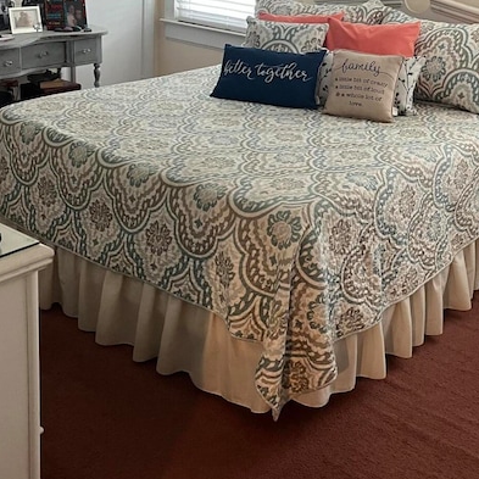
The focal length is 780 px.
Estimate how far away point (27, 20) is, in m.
4.566
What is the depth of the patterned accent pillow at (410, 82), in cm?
351.8
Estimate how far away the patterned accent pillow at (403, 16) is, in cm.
403.5
